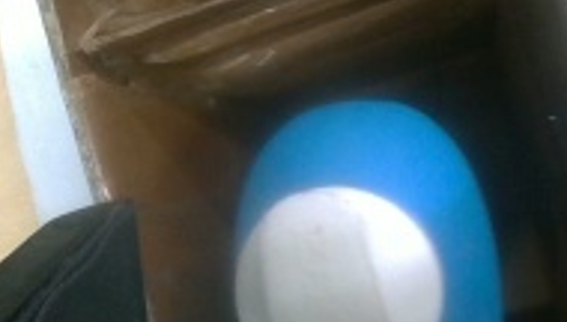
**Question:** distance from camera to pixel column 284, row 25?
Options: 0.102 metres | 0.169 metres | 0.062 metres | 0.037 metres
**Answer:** 0.169 metres

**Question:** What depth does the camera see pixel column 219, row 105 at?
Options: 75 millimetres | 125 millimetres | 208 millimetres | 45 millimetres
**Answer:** 208 millimetres

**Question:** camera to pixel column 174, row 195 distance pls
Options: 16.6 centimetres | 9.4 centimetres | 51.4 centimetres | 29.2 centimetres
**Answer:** 16.6 centimetres

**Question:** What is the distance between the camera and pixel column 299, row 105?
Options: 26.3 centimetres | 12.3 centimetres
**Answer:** 26.3 centimetres

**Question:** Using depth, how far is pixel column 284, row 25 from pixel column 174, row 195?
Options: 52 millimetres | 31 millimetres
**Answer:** 52 millimetres

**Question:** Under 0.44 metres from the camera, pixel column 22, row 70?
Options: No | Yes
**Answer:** Yes

